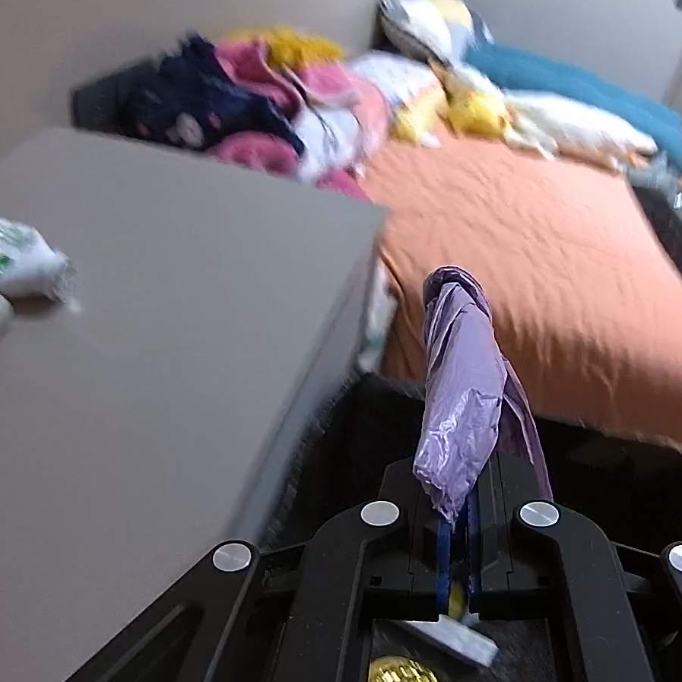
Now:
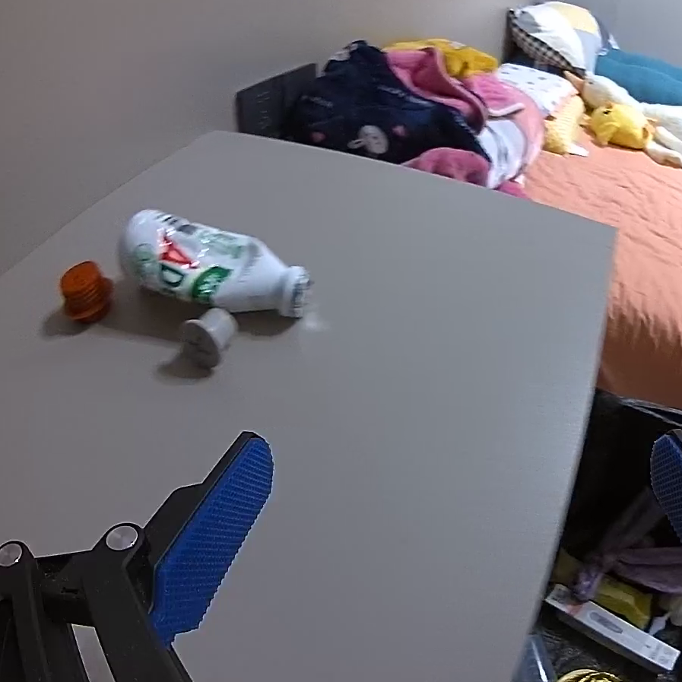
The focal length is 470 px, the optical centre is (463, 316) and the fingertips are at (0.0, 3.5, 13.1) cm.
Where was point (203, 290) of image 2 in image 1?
out of view
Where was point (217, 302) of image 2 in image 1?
out of view
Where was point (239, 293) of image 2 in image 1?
[14, 280]
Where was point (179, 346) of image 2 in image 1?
out of view
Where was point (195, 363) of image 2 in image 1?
out of view
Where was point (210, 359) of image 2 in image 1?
out of view
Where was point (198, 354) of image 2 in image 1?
out of view
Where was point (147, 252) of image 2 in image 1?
out of view
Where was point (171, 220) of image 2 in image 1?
out of view
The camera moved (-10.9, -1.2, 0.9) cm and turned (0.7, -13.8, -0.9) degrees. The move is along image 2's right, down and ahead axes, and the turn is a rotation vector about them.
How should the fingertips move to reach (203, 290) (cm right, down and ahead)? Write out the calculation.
Match in image 1: out of view, so can't triangulate
Depth ≈ 25.8 cm
Right of the camera ≈ -16.1 cm
Down from the camera ≈ -1.6 cm
Offset = (right, down, depth) - fingertips = (-16.1, -1.6, 25.8) - (0.0, 3.5, 13.1) = (-16.1, -5.1, 12.7) cm
Between the fingers? no
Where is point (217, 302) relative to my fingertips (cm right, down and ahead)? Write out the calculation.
Match in image 1: out of view, so can't triangulate
Depth ≈ 26.1 cm
Right of the camera ≈ -15.2 cm
Down from the camera ≈ -0.8 cm
Offset = (right, down, depth) - fingertips = (-15.2, -0.8, 26.1) - (0.0, 3.5, 13.1) = (-15.2, -4.3, 13.0) cm
Between the fingers? no
